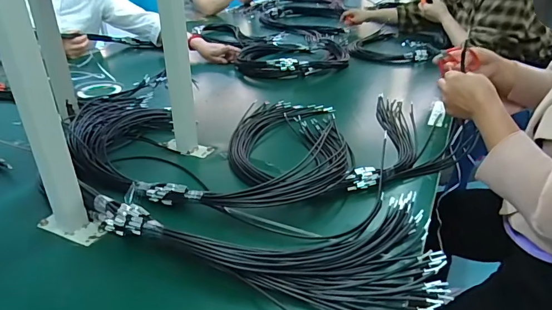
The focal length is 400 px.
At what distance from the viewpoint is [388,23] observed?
5.776 feet

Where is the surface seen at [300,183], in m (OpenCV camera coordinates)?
(0.037, 0.043, 0.604)

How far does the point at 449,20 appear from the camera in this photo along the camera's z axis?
1.446m

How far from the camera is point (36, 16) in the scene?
0.800 m

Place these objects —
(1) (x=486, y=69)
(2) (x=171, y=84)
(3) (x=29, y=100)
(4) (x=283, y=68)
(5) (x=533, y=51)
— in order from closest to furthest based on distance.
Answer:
(3) (x=29, y=100)
(2) (x=171, y=84)
(1) (x=486, y=69)
(4) (x=283, y=68)
(5) (x=533, y=51)

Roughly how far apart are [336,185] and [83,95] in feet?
2.630

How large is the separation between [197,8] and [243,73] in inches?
45.39

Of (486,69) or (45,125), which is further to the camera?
(486,69)

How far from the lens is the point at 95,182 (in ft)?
2.197

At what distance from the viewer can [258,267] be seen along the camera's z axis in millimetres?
471

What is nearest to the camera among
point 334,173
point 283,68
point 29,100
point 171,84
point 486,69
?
point 29,100

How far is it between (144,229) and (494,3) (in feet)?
4.316

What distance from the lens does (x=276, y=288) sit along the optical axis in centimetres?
45.3

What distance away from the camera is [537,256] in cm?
73.7

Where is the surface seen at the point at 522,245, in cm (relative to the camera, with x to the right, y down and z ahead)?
(47.7, 17.6, 77.3)

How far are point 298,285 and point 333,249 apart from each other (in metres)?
0.069

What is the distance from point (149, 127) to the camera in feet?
2.804

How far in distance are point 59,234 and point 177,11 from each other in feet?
1.250

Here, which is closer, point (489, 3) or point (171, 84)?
point (171, 84)

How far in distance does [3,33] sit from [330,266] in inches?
17.69

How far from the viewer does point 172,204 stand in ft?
1.974

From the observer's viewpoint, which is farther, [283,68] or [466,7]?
[466,7]

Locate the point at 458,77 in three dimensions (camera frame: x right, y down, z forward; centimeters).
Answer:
(32.3, -13.8, 70.9)
